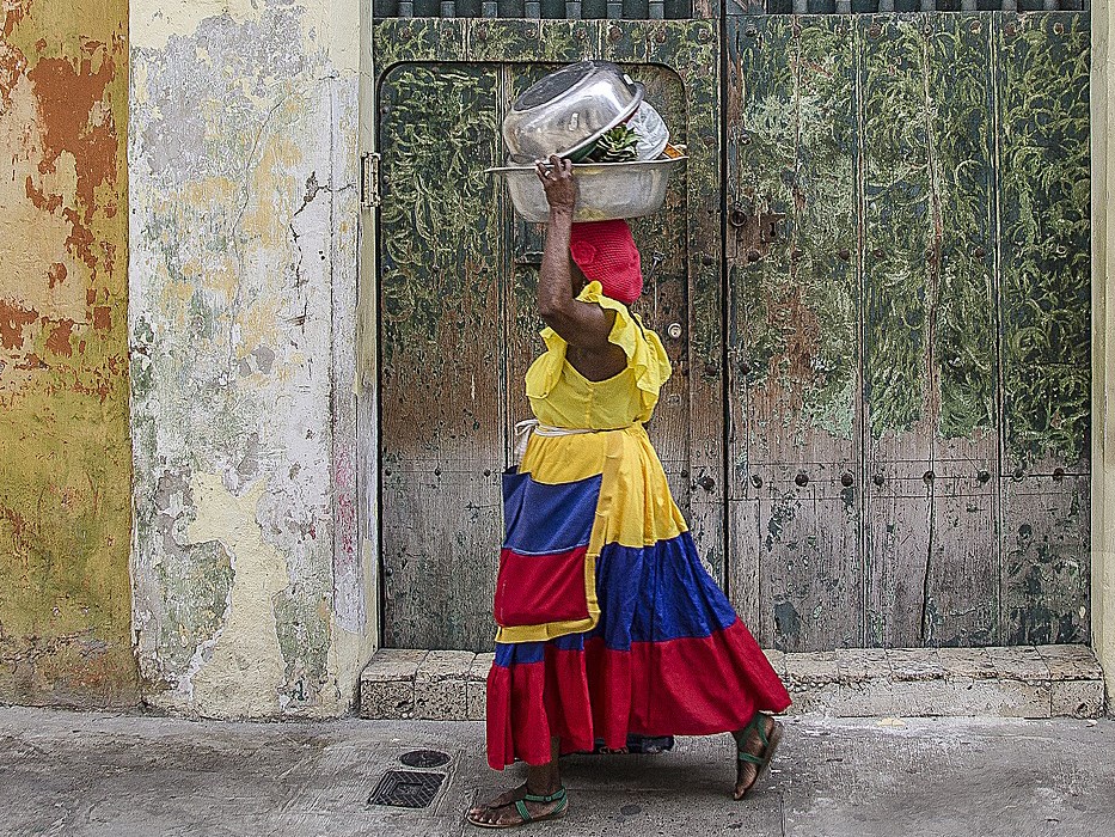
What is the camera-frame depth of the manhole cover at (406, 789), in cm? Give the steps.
Edges: (367, 802), (445, 775)
Physical span parallel to the image plane ~ 20.4 cm
Span in the image = sqrt((445 - 367)**2 + (802 - 775)**2) = 83 px
Focal length ~ 1770 px
Distance = focal length * physical span / span in the image = 1770 * 20.4 / 83 = 435.0 cm
